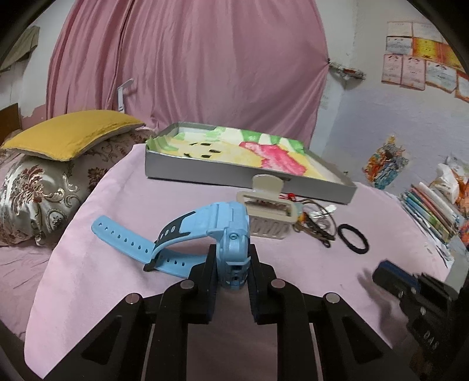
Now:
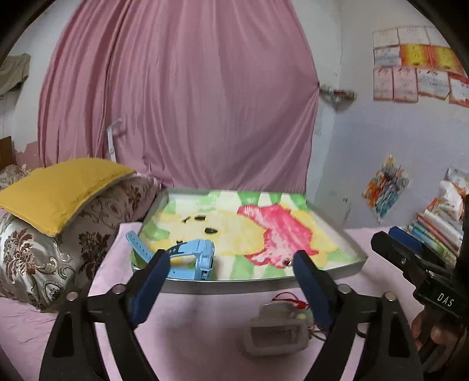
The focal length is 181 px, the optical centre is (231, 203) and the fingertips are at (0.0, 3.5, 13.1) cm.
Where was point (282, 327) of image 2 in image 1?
[271, 201]
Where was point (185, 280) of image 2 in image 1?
[190, 159]
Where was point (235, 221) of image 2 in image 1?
[237, 149]
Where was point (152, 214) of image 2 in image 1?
[164, 134]
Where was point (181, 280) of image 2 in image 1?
[187, 159]
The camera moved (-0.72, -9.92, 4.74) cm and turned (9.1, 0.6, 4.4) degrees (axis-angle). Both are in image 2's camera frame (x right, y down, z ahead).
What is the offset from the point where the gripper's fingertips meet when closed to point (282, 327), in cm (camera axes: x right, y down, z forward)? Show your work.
Same point in image 1: (271, 201)
Lens distortion: too large to triangulate
Estimated depth ≈ 14.6 cm
Right of the camera ≈ 5.1 cm
Down from the camera ≈ 12.5 cm
From the fingertips = (right, down, depth) - fingertips = (5.1, 12.5, 14.6) - (0.0, 3.5, 13.1) = (5.1, 9.0, 1.5) cm
If I closed now, would that point be between the fingertips? no
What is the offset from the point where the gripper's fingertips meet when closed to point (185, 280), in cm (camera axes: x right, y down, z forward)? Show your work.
Same point in image 1: (190, 159)
Lens distortion: too large to triangulate
Estimated depth ≈ 19.2 cm
Right of the camera ≈ -5.4 cm
Down from the camera ≈ 9.0 cm
From the fingertips = (right, down, depth) - fingertips = (-5.4, 9.0, 19.2) - (0.0, 3.5, 13.1) = (-5.4, 5.5, 6.1) cm
If I closed now, would that point be between the fingertips? no
